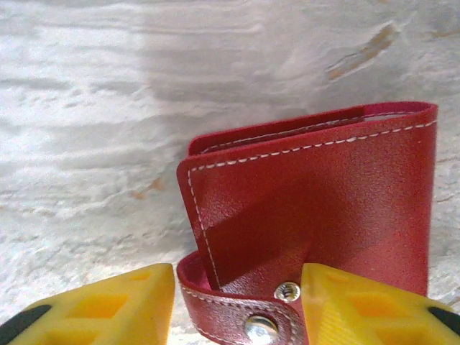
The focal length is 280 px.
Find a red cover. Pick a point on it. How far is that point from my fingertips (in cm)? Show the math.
Where the fingertips would meet: pixel (237, 279), depth: about 9.3 cm
Red cover: pixel (329, 188), depth: about 7.9 cm
Ahead = object depth - fingertip depth = 7.9 - 9.3 = -1.4 cm
Right of the fingertips: about 2.6 cm
Down from the fingertips: about -3.1 cm
Straight-line distance = sqrt(ahead^2 + right^2 + down^2) = sqrt((-1.4)^2 + 2.6^2 + (-3.1)^2) = 4.3 cm
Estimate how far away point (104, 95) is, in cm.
8.4
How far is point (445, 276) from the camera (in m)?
0.122
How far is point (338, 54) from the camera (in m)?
0.086
